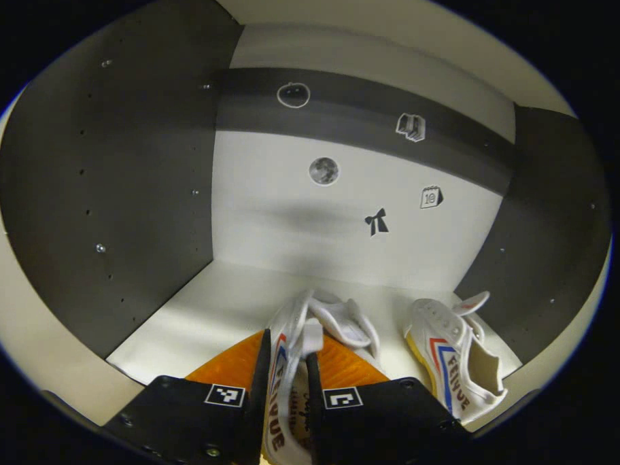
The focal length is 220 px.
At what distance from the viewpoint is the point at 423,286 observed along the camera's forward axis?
0.357m

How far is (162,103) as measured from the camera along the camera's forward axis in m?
0.116

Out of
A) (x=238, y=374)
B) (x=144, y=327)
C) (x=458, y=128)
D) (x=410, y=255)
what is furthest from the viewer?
(x=410, y=255)

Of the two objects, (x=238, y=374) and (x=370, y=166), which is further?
(x=370, y=166)

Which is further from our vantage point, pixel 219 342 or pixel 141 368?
pixel 219 342

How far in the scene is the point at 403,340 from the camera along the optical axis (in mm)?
223

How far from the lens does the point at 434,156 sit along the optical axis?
0.234 metres

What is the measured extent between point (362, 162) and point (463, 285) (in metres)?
0.321

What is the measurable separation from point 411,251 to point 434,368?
21.4cm

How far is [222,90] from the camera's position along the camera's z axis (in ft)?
0.662

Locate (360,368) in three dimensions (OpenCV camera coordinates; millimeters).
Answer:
(26, 73, 83)

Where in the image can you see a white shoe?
(340, 319)

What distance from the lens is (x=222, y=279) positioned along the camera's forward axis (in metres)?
0.296

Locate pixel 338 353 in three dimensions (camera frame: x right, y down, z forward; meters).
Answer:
(0.016, 0.075, 0.101)

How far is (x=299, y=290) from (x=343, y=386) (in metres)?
0.247

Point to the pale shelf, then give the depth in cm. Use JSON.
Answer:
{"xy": [204, 313], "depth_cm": 21.2}

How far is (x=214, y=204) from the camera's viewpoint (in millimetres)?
294

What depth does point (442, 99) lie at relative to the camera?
189 millimetres

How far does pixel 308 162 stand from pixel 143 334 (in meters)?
0.288
